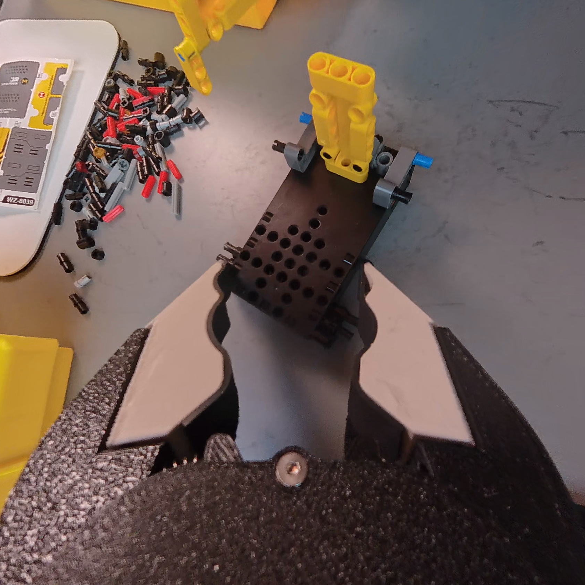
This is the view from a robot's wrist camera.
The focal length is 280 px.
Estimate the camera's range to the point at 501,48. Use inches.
6.3in
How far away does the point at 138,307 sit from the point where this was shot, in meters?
0.188m
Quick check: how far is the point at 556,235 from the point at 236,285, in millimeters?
165mm
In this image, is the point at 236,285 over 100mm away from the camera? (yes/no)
Yes
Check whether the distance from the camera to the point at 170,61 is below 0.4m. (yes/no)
Yes
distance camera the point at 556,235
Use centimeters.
13.7cm
